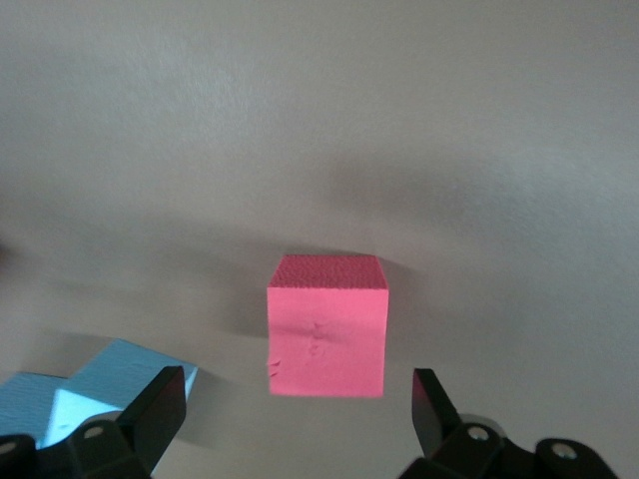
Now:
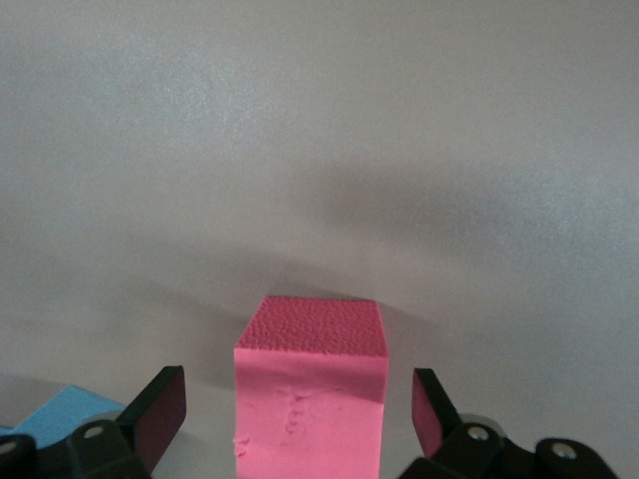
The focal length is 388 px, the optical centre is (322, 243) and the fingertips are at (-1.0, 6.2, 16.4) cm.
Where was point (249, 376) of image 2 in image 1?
[279, 309]
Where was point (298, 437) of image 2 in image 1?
[318, 358]
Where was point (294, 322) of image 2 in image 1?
[310, 271]
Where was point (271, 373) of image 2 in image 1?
[296, 307]
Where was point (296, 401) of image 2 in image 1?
[316, 329]
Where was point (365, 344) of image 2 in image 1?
[370, 282]
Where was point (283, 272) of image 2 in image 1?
[297, 238]
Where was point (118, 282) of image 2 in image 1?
[157, 249]
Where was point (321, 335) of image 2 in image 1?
[334, 278]
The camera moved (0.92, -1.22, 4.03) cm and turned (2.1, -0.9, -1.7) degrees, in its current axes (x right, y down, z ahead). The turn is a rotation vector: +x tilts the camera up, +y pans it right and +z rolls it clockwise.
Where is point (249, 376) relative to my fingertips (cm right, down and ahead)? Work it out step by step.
Match in image 1: (279, 309)
Lens distortion: small
Corrected for the turn = (279, 309) rotated by (-2.1, 0.9, 1.7) degrees = (283, 322)
Parallax in y = 322 - 376 = -54 px
Pixels from centre = 322 - 243 = 79 px
Depth = (focal length * move down - pixels from centre * move ahead) / parallax = (388 * (-1.22) - 79 * 4.03) / (-54) = (-473.36 - 318.37) / (-54) = -791.73 / (-54) = 14.7 cm
Right of the camera = (x - centre x) * depth / focal length = (249 - 322) * 14.7 / 388 = -2.8 cm
Down from the camera = (y - centre y) * depth / focal length = (376 - 243) * 14.7 / 388 = 5.0 cm
Offset = (right, down, depth) - fingertips = (-2.8, 5.0, 14.7) - (-1.0, 6.2, 16.4) = (-1.8, -1.2, -1.7) cm
Is that point where the fingertips would close? maybe
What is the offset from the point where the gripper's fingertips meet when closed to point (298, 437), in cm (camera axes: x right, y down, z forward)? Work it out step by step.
Match in image 1: (318, 358)
Lens distortion: small
Corrected for the turn = (318, 358) rotated by (-2.1, 0.9, 1.7) degrees = (320, 374)
Parallax in y = 374 - 437 = -63 px
Pixels from centre = 374 - 243 = 131 px
Depth = (focal length * move down - pixels from centre * move ahead) / parallax = (388 * (-1.22) - 131 * 4.03) / (-63) = (-473.36 - 527.93) / (-63) = -1001.29 / (-63) = 15.9 cm
Right of the camera = (x - centre x) * depth / focal length = (298 - 322) * 15.9 / 388 = -1.0 cm
Down from the camera = (y - centre y) * depth / focal length = (437 - 243) * 15.9 / 388 = 8.0 cm
Offset = (right, down, depth) - fingertips = (-1.0, 8.0, 15.9) - (-1.0, 6.2, 16.4) = (0.0, 1.8, -0.5) cm
Is that point where the fingertips would close? maybe
